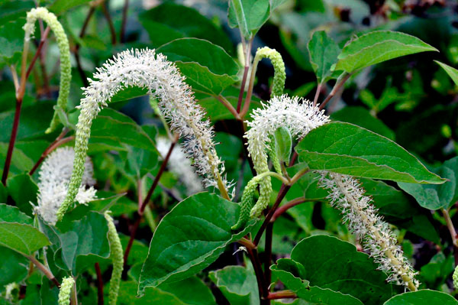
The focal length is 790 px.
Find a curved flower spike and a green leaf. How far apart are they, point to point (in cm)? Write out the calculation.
Curved flower spike: at (169, 105), depth ≈ 46.2 cm
Green leaf: at (362, 155), depth ≈ 44.2 cm
Offset in the image plane ≈ 11.3 cm
Depth offset = 46.2 - 44.2 = 2.0 cm
Straight-line distance = √(offset in the image plane² + depth offset²) = √(11.3² + 2.0²) = 11.5 cm
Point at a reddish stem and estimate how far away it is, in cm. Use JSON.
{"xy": [146, 201], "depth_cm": 58.4}
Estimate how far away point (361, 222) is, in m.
0.450
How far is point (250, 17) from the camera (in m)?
0.518
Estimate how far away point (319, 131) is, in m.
0.440
